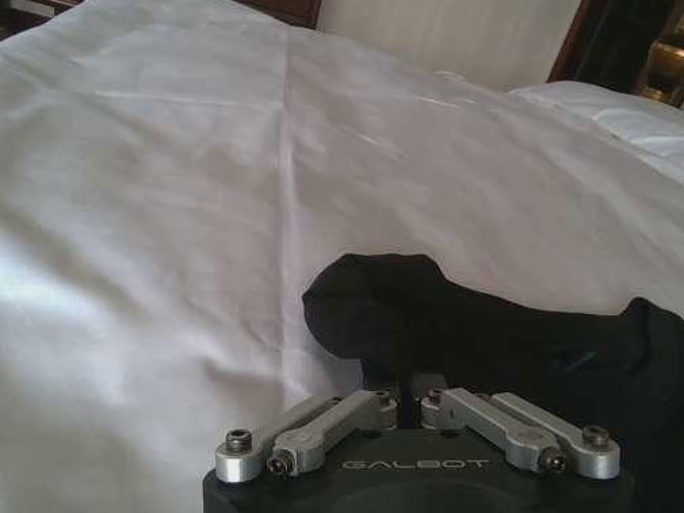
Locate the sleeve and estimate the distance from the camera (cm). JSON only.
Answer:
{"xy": [369, 302], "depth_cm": 23.8}

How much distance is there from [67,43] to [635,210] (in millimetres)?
669

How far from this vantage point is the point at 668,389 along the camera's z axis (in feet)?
0.944

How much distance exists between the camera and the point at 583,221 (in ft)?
1.709

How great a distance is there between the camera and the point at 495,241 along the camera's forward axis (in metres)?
0.418

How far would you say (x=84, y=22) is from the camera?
715 millimetres

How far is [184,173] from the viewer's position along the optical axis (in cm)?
36.4

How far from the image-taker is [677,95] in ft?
7.046

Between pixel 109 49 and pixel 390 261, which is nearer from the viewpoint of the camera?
pixel 390 261

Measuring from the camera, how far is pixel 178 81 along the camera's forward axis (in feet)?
1.831

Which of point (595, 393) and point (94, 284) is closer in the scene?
point (94, 284)

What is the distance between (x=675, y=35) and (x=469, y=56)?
1356 millimetres

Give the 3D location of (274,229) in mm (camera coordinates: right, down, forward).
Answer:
(-39, -16, 315)

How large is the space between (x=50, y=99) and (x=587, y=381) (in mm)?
448

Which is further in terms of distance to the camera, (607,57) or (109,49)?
(607,57)

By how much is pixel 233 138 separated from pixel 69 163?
0.465ft

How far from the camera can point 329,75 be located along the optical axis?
77.1cm

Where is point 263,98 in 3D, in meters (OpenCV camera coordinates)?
(-0.081, -0.164, 0.559)
